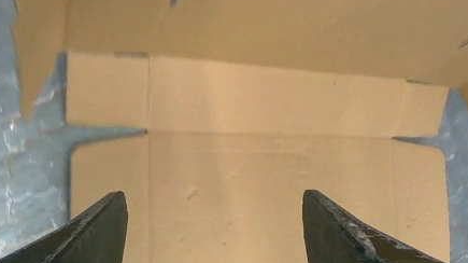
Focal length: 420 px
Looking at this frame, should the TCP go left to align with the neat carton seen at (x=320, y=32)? no
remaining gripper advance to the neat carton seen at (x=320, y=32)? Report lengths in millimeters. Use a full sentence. Projected onto the approach axis, the distance from the fingertips to the neat carton seen at (x=320, y=32) comes to 193 mm.
